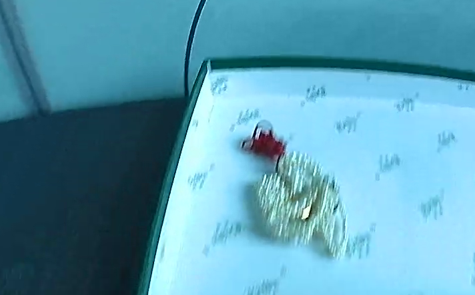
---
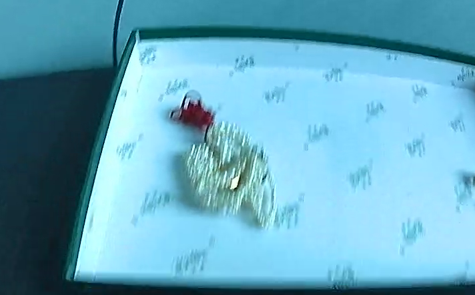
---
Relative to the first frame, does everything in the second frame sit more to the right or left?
left

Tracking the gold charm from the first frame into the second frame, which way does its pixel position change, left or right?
left

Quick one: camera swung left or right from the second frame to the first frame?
left

